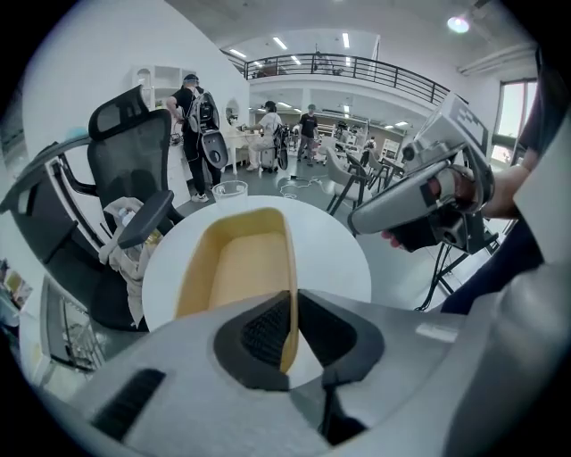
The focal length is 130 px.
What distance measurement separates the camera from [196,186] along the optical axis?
5.266 ft

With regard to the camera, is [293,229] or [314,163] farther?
[314,163]

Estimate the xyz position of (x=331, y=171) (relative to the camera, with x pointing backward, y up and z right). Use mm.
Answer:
(-1103, 496, 377)

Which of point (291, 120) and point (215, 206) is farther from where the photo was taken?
point (291, 120)

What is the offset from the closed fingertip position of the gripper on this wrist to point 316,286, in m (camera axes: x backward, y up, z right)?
(-0.124, -0.053, 0.043)

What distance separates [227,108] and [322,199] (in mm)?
2825

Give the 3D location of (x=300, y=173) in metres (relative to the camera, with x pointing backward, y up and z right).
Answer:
(-2.883, 1.223, 0.264)

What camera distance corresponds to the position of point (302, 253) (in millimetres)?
295

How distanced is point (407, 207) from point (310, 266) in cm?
20.8

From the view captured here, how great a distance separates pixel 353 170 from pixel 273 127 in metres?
1.755

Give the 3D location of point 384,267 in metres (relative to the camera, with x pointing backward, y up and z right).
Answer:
(-1.099, -0.372, 0.908)

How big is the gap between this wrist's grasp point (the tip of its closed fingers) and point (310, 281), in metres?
0.143

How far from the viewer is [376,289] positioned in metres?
0.940

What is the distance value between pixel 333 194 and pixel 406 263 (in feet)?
5.008

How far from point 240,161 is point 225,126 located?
2.890 feet

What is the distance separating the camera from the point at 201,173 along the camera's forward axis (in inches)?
60.27

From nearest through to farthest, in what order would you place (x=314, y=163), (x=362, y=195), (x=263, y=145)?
(x=362, y=195), (x=263, y=145), (x=314, y=163)

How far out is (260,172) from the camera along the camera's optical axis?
2678 millimetres

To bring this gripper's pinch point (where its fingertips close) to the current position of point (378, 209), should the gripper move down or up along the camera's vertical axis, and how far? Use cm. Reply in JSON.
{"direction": "up", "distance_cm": 7.0}

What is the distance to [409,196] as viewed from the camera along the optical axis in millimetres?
88

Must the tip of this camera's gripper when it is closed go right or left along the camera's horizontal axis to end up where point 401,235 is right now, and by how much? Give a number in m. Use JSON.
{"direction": "right", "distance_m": 0.113}

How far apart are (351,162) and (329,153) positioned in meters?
0.950

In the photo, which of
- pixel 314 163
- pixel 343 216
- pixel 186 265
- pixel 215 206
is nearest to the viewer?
pixel 186 265

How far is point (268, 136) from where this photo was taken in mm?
2264

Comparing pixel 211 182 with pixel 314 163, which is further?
pixel 314 163

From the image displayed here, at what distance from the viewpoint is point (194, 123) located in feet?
3.541

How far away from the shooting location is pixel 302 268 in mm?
263
